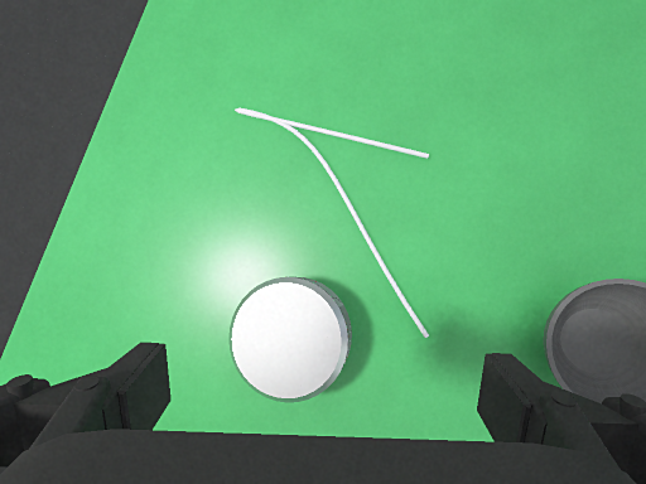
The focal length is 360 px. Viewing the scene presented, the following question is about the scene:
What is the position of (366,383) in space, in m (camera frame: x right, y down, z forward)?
(0.032, 0.105, 0.266)

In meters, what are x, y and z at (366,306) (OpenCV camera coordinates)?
(0.033, 0.049, 0.272)

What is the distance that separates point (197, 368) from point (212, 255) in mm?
92

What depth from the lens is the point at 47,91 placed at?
1.26 metres

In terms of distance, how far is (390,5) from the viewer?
0.958 ft

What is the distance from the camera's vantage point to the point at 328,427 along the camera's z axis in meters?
0.27

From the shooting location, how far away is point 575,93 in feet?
0.85

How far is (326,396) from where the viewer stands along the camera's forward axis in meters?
0.27

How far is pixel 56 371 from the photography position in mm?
313

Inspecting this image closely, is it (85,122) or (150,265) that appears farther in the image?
(85,122)

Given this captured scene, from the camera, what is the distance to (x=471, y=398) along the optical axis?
0.25 m

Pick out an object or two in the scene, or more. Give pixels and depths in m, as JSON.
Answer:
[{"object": "bowl", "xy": [599, 339], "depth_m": 0.239}, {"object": "can", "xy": [290, 338], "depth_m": 0.244}]

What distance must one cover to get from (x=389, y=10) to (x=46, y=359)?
0.42 m

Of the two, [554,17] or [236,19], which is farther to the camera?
[236,19]

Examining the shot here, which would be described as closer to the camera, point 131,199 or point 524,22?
point 524,22

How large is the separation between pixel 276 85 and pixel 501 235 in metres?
0.21

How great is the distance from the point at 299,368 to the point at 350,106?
20.3 centimetres

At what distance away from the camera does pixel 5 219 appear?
1241mm
